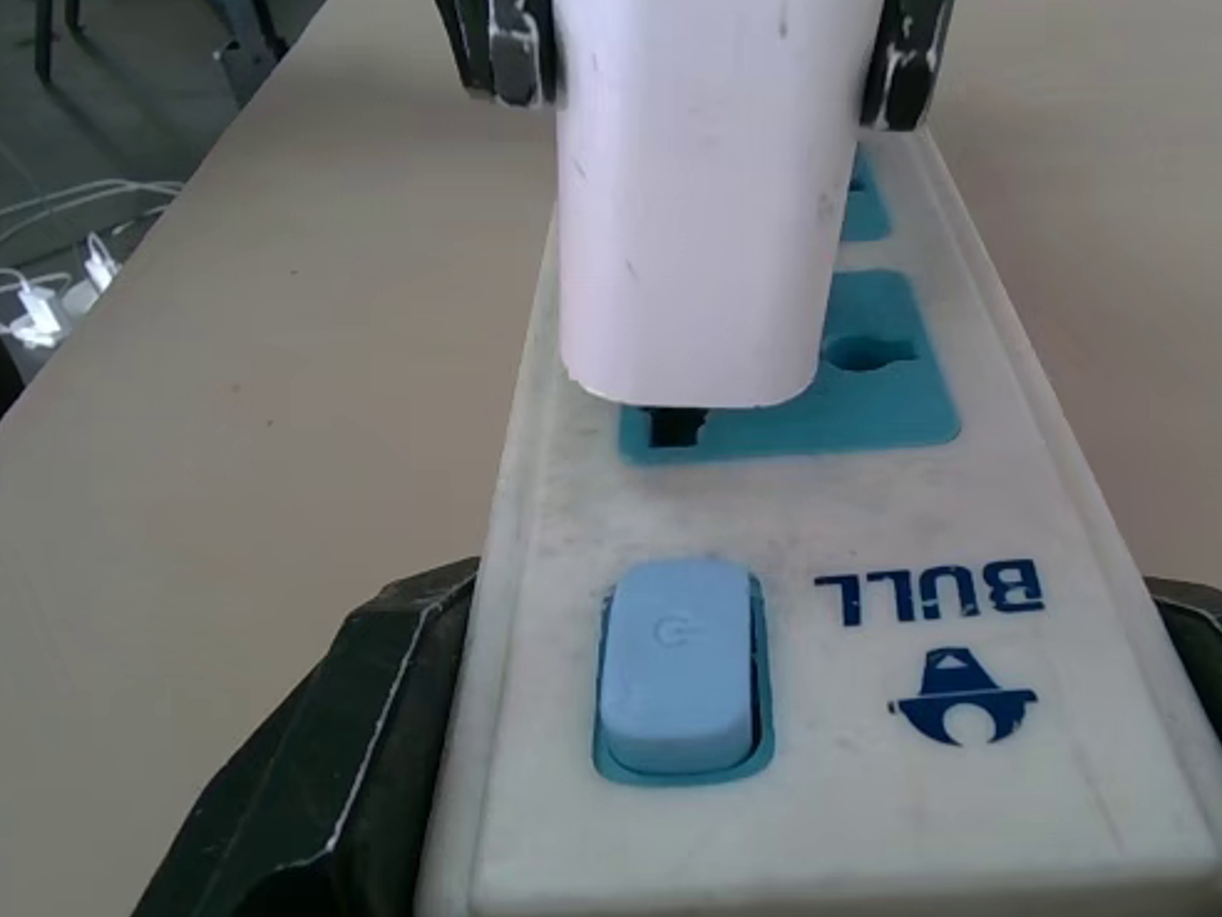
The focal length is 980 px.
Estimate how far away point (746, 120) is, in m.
0.067
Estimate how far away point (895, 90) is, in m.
0.069
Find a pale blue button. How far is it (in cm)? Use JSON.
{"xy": [674, 704], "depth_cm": 6.9}
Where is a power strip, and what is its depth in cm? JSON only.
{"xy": [994, 784], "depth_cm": 6.7}
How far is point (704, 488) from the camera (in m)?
0.089
